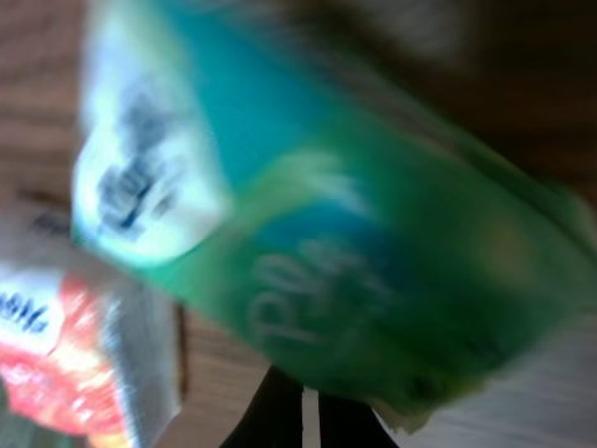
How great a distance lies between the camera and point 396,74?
67mm

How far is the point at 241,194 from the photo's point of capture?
0.062m

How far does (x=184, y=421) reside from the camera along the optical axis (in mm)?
156

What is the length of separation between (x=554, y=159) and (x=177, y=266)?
0.065 metres

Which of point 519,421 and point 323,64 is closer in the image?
point 323,64

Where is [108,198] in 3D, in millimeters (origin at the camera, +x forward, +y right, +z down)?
(66, -30, -4)

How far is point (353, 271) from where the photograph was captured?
0.211ft

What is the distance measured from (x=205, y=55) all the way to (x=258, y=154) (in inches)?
0.62

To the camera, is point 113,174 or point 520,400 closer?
point 113,174

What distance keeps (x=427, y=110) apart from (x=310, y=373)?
0.050 m

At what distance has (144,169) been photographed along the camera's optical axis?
6.3cm

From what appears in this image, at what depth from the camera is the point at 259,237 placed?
0.064m

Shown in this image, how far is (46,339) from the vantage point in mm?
95

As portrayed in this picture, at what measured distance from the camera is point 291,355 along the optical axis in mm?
71

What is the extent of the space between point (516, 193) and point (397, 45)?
1.22 inches

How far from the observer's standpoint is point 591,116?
0.059m

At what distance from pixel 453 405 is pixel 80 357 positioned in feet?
0.301

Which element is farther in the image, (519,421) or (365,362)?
(519,421)

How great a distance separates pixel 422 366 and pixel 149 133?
60mm

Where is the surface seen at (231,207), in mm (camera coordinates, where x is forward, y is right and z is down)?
(63, -10, -3)

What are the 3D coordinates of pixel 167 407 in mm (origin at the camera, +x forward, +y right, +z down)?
(132, -42, 59)
